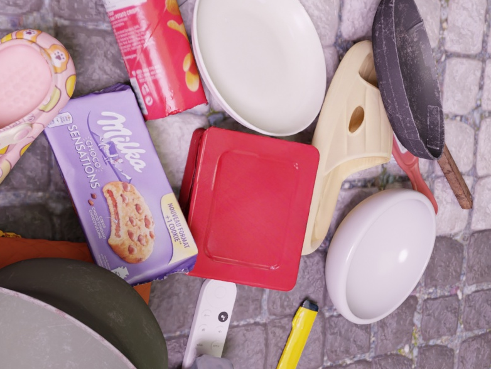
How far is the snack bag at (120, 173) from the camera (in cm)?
54.7
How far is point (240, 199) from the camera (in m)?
0.55
